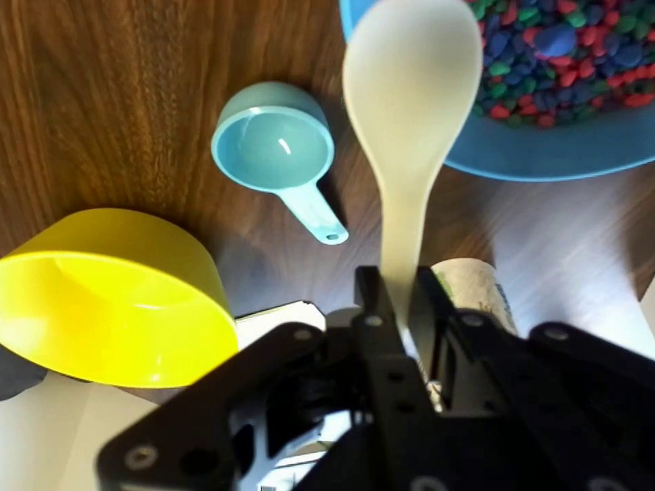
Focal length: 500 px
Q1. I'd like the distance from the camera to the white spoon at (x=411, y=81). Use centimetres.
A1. approx. 13.6 centimetres

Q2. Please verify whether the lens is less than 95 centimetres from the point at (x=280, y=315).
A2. yes

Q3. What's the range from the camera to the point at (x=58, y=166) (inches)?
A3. approx. 12.2 inches

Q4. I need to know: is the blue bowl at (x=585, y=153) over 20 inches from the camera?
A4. no

